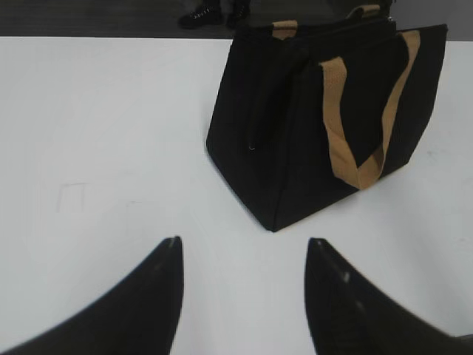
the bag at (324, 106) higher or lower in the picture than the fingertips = higher
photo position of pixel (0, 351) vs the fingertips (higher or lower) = lower
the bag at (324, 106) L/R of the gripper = right
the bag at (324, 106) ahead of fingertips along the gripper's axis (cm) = 20.7
